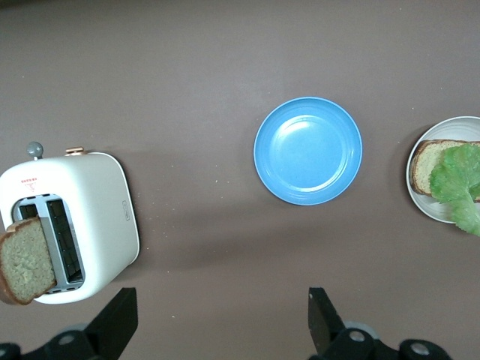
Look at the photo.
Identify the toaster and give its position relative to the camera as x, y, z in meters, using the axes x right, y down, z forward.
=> (-0.237, 0.014, 0.416)
